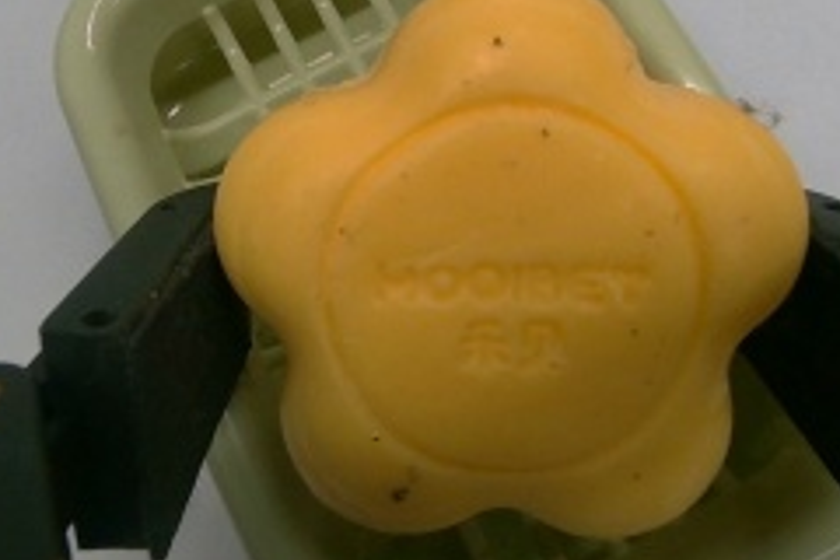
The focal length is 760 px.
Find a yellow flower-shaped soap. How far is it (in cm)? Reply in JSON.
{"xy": [512, 215], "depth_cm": 6.8}
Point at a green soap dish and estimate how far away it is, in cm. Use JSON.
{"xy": [239, 12], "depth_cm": 12.7}
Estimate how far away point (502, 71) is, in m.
0.068
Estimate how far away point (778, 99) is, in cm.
13.6
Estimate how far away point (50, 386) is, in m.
0.067
